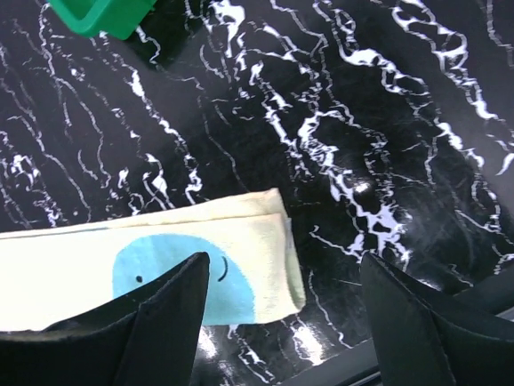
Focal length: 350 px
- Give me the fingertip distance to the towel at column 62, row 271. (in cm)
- 39 cm
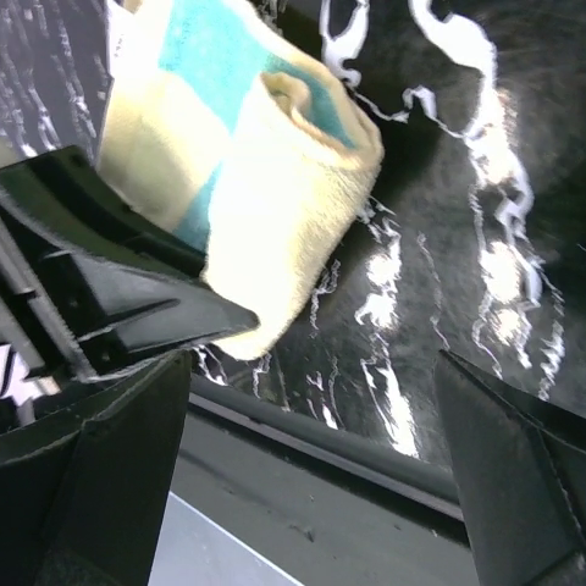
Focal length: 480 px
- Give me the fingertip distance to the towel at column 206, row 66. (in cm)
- 14 cm
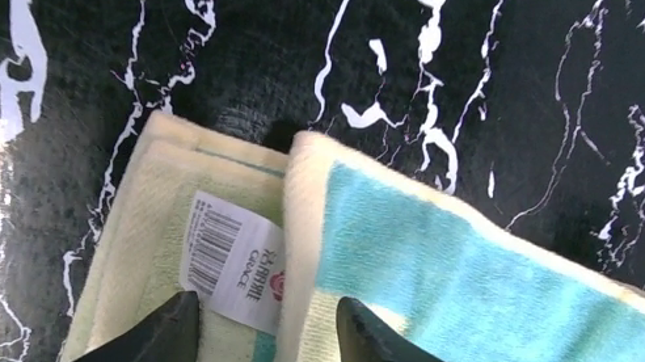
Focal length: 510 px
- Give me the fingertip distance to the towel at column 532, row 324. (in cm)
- 12 cm
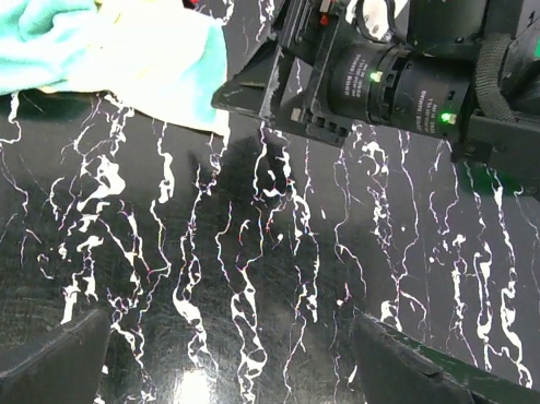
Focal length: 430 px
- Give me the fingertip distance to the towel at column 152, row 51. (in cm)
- 35 cm
